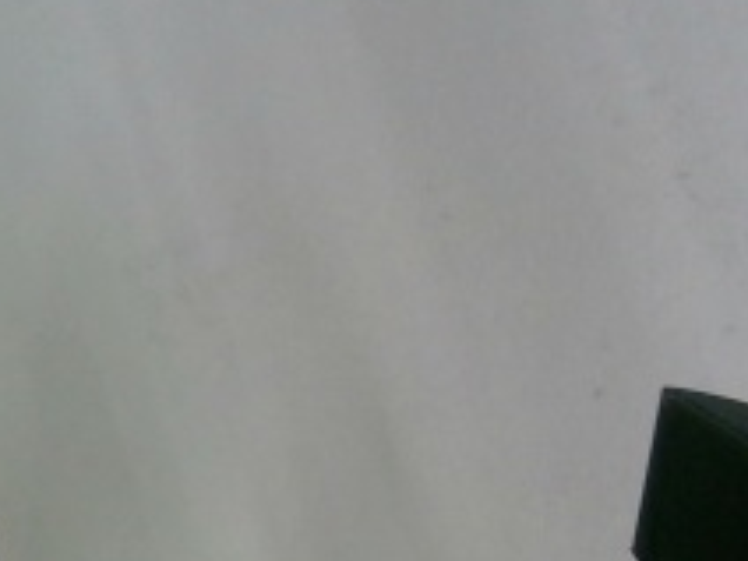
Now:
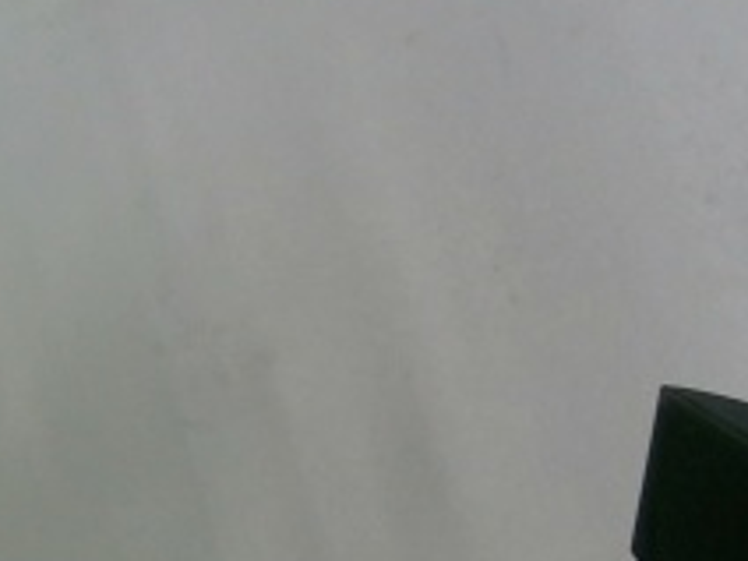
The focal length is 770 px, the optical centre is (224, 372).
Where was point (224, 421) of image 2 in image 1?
[187, 338]
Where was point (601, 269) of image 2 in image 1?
[526, 192]
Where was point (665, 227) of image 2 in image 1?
[583, 152]
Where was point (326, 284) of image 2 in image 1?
[278, 210]
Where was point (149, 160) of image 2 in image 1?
[114, 97]
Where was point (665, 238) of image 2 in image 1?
[583, 162]
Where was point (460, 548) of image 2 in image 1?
[402, 447]
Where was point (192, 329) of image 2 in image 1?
[157, 255]
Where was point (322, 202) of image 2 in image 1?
[274, 134]
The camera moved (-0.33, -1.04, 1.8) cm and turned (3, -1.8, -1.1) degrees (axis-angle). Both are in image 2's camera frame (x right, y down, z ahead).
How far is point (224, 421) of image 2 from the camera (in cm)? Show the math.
In image 1: (187, 338)
Lens distortion: small
Corrected for the turn = (187, 338) rotated by (-3, 1.8, 1.1) degrees = (212, 378)
Parallax in y = 378 - 421 = -43 px
Pixels from centre = 378 - 372 = 6 px
Depth = (focal length * move down - pixels from centre * move ahead) / parallax = (770 * (-1.04) - 6 * 1.8) / (-43) = (-800.8 - 10.8) / (-43) = -811.6 / (-43) = 18.9 cm
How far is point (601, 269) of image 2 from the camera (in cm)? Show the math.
In image 1: (526, 192)
Lens distortion: small
Corrected for the turn = (526, 192) rotated by (-3, 1.8, 1.1) degrees = (554, 238)
Parallax in x = 554 - 601 = -47 px
Pixels from centre = 554 - 224 = 330 px
Depth = (focal length * move right - pixels from centre * move ahead) / parallax = (770 * (-0.33) - 330 * 1.8) / (-47) = (-254.1 - 594) / (-47) = -848.1 / (-47) = 18.0 cm
